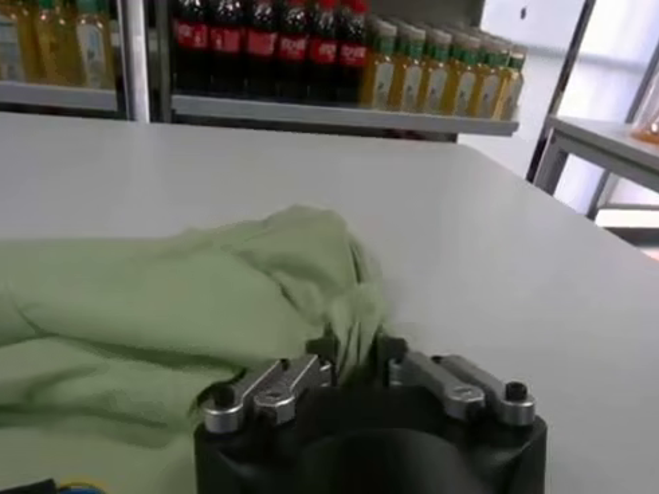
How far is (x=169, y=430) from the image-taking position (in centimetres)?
21.2

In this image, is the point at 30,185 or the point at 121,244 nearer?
the point at 121,244

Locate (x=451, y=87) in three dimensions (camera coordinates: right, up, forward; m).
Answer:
(0.307, 0.399, 1.108)

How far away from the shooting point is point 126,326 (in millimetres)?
200

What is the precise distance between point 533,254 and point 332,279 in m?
0.20

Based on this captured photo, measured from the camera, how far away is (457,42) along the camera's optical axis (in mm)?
1081

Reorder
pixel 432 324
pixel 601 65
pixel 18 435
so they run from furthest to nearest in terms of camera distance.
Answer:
pixel 601 65
pixel 432 324
pixel 18 435

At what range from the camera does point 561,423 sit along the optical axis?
8.05 inches

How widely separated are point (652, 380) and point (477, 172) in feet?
1.15

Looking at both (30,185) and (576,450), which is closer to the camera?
(576,450)

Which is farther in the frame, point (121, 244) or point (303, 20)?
point (303, 20)

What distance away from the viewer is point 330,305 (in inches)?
9.89

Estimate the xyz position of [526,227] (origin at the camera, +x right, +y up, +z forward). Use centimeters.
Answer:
(18.6, 1.8, 41.1)

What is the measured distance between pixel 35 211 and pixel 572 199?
2496 millimetres

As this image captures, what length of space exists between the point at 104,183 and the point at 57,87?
2.217 ft

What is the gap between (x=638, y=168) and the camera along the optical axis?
0.83 metres

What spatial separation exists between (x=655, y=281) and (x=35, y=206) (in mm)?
477

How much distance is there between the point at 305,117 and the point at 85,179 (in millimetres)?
714

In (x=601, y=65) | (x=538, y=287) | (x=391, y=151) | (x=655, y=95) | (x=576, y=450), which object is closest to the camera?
(x=576, y=450)

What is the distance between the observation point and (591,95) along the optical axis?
6.497ft

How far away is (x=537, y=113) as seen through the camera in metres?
1.80

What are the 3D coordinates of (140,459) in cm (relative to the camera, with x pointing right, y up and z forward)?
(-7.0, -7.9, 16.5)

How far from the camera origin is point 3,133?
443mm
